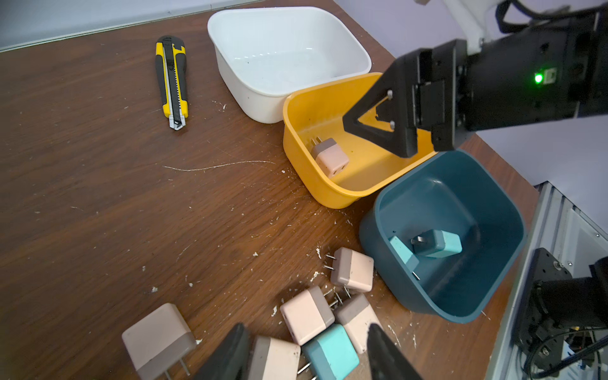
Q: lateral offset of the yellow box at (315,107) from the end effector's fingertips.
right: 1.8 cm
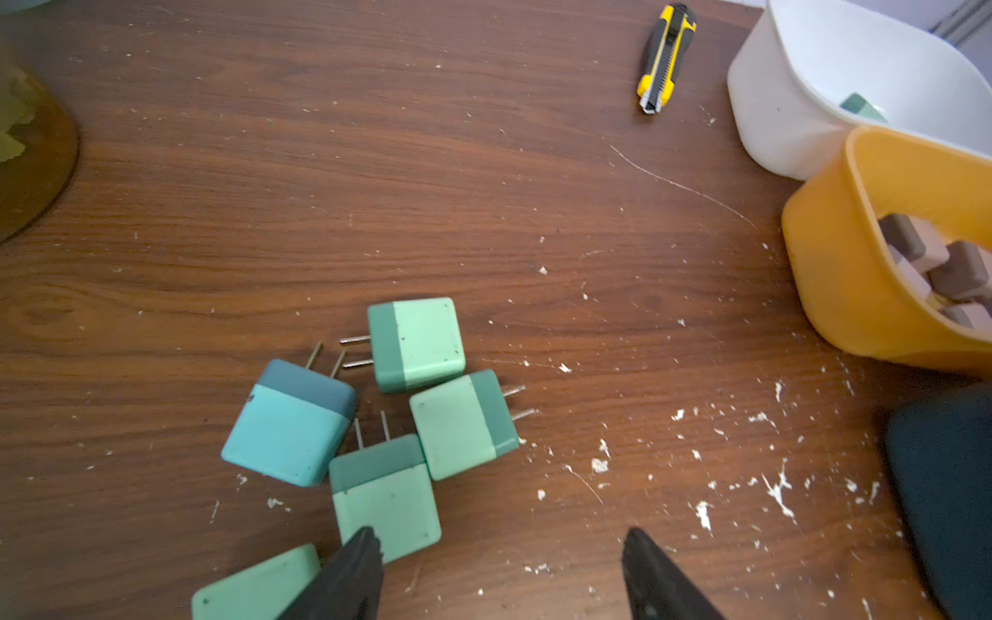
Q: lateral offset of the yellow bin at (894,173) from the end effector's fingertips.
right: 32.8 cm
